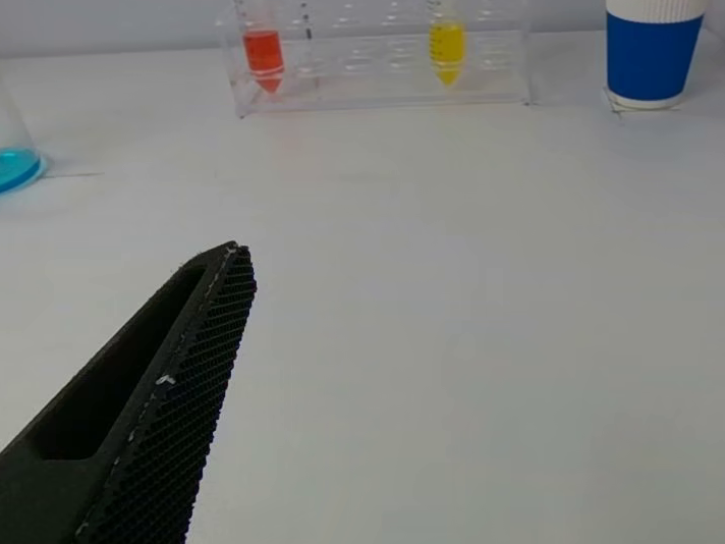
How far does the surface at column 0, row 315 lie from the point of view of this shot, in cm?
The depth is 37.6 centimetres.

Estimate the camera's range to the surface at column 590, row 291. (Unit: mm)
Depth: 326 millimetres.

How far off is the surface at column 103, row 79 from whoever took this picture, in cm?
It's roughly 66.0 centimetres from the lens.

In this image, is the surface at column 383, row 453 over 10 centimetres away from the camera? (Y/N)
Y

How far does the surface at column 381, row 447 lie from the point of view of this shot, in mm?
That's 268 millimetres.

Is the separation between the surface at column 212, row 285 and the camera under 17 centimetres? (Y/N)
Y

